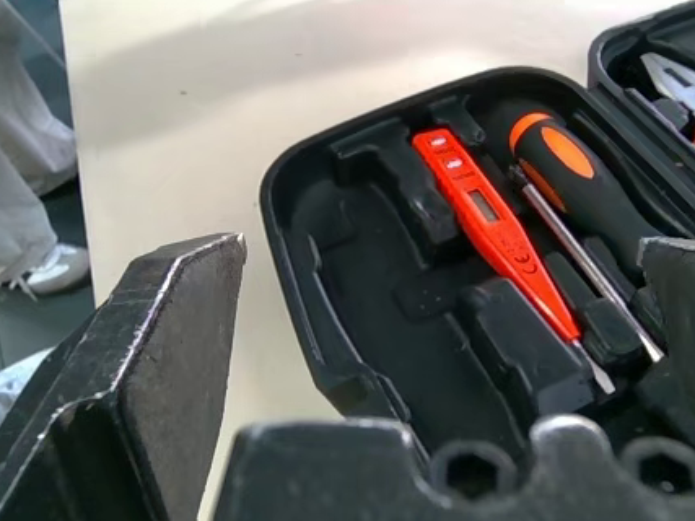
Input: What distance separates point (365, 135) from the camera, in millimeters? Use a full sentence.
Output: The camera is separated from point (365, 135) by 247 mm.
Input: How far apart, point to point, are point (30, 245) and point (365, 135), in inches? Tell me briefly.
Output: Straight-line distance, point (30, 245) to point (365, 135): 42.8 in.
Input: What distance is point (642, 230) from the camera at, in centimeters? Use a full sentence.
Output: In this image, the depth of point (642, 230) is roughly 20.4 cm.
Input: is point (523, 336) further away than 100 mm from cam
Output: Yes
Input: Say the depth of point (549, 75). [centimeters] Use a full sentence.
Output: Measured from the camera, point (549, 75) is 24.5 cm away.
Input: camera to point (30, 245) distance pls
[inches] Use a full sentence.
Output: The camera is separated from point (30, 245) by 46.4 in.
